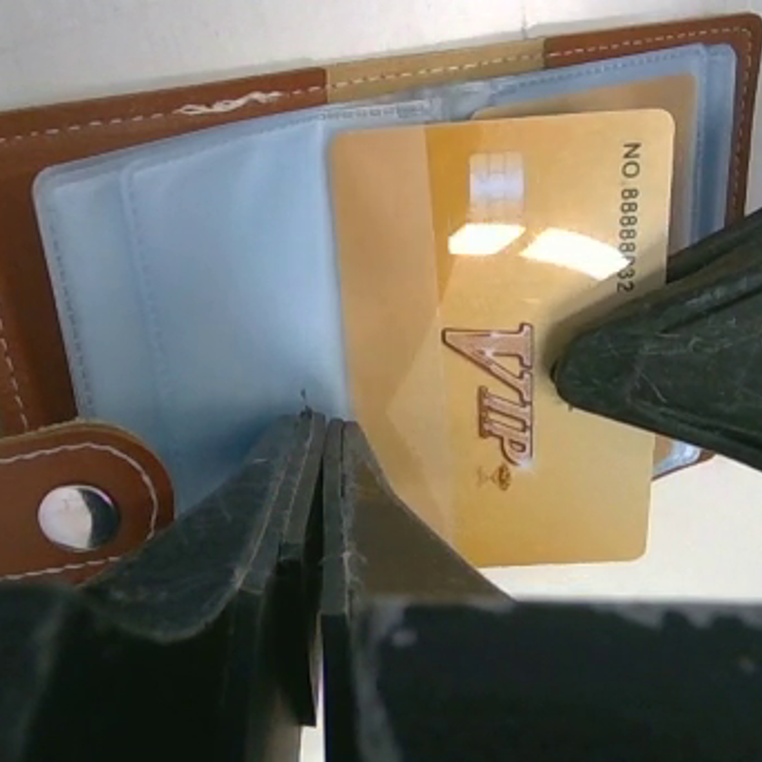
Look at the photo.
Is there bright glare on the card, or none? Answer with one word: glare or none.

Glare

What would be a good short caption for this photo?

A robot gripper reaches around a gold VIP card at an open brown card holder with clear sleeves.

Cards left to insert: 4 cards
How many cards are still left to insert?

4 cards

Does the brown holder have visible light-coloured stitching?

Yes, it does.

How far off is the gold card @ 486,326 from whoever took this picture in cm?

14.8 cm

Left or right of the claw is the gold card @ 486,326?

Right

